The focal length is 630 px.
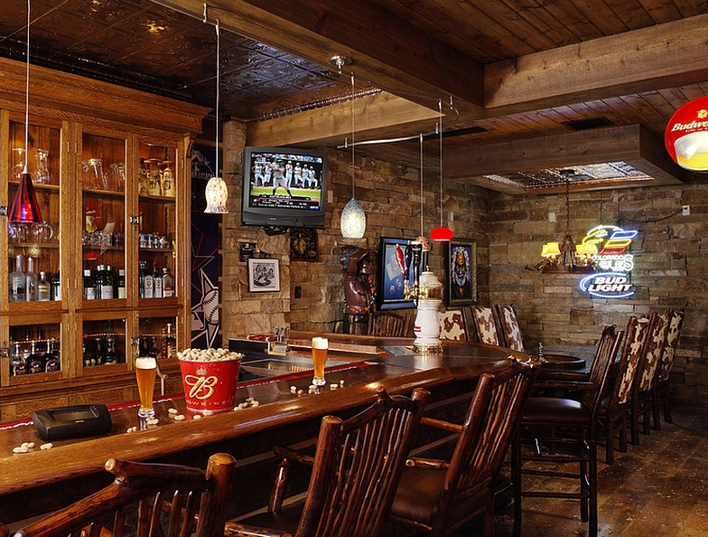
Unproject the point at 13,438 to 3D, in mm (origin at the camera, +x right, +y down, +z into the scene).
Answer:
(-961, 477, 1735)

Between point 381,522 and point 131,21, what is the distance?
2907 millimetres

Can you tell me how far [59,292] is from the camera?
375cm

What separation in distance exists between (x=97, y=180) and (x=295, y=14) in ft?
6.27

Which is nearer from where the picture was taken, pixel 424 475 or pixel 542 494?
pixel 424 475

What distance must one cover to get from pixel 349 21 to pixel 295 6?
358 mm

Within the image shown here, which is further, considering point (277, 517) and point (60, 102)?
point (60, 102)

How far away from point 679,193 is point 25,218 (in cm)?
710

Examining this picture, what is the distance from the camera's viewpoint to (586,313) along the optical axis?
8090 millimetres

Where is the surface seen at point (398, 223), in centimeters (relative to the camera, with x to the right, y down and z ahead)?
(49, -49, 695)

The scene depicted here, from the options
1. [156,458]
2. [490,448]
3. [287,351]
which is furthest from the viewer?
[287,351]

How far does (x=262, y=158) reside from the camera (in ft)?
16.2

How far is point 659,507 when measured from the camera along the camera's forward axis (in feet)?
12.8

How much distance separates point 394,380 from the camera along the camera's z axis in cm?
267

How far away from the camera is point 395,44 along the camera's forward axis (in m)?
3.37

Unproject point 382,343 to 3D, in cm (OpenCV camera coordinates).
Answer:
(19, 51, 428)

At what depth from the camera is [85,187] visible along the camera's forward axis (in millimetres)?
3910

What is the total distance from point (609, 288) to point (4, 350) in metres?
6.78

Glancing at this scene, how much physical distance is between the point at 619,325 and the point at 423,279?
16.9 ft

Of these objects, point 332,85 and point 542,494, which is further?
point 332,85

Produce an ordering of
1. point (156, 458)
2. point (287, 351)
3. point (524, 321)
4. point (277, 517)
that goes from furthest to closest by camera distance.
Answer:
point (524, 321) → point (287, 351) → point (277, 517) → point (156, 458)

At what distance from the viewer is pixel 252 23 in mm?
2836

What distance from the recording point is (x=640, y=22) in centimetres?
341
